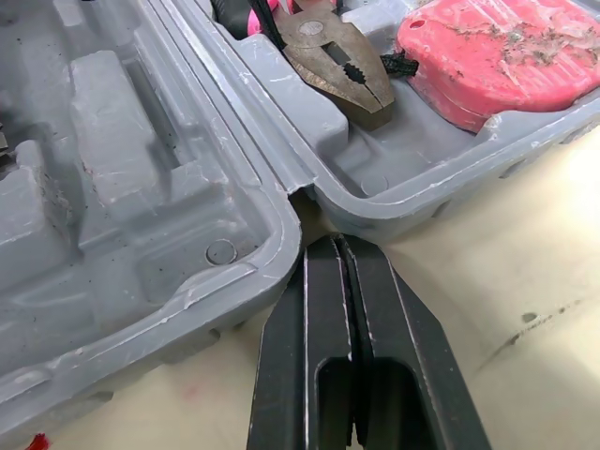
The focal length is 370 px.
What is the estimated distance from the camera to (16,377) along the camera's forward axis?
0.069 meters

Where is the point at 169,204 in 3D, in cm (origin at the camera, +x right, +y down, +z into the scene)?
(-3.4, -0.5, 9.6)

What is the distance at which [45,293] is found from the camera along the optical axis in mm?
89

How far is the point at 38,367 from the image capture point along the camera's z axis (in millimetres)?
69

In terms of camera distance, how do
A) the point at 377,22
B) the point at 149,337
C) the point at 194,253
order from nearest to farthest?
the point at 149,337 < the point at 194,253 < the point at 377,22

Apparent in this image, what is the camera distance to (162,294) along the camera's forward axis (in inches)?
3.55

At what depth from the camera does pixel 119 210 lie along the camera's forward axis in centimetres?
9.3

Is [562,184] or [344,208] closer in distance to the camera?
[344,208]

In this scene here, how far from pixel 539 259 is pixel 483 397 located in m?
0.040

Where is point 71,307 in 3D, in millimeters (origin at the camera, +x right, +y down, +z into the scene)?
(-56, 20, 89)

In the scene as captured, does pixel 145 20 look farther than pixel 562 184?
Yes

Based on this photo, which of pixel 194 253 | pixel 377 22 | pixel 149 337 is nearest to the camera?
pixel 149 337

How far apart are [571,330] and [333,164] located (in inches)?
2.82

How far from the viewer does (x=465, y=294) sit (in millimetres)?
93

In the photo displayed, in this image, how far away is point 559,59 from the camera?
10.6 cm

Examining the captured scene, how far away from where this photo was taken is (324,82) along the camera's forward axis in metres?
0.111

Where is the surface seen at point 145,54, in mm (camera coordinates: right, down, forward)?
(-51, -56, 121)

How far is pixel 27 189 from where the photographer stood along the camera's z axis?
9.4cm

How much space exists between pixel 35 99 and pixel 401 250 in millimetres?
127

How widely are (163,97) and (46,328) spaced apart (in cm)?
7.2

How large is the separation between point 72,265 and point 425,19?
127 mm

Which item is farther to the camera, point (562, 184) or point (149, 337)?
point (562, 184)

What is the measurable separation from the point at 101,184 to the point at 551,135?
11.7 cm
